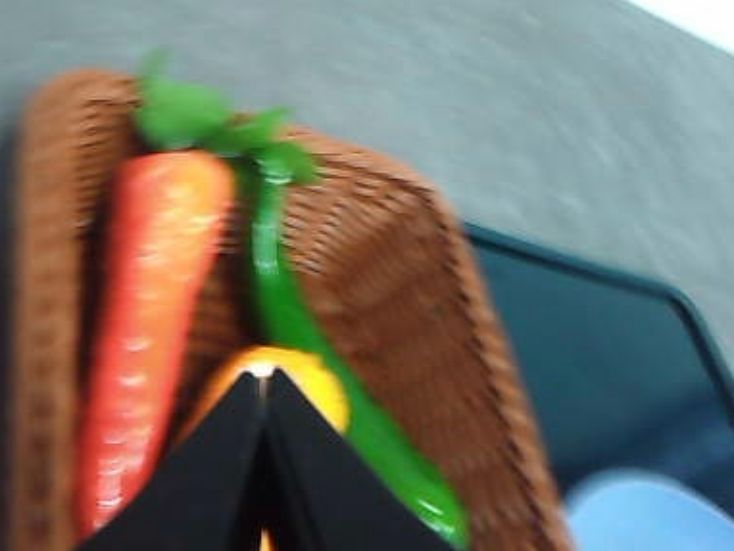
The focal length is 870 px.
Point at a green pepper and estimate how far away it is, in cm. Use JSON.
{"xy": [291, 325], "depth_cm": 33.6}
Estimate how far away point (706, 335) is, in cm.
57.8
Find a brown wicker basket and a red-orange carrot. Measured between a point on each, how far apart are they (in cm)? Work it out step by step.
Brown wicker basket: pixel (379, 250), depth ≈ 39.8 cm
Red-orange carrot: pixel (170, 196), depth ≈ 29.5 cm
Offset across the image ≈ 8.7 cm
Depth offset = 39.8 − 29.5 = 10.3 cm
Distance = √(offset across the image² + depth offset²) = √(8.7² + 10.3²) = 13.5 cm
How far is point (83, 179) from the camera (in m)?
0.320
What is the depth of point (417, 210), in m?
0.394
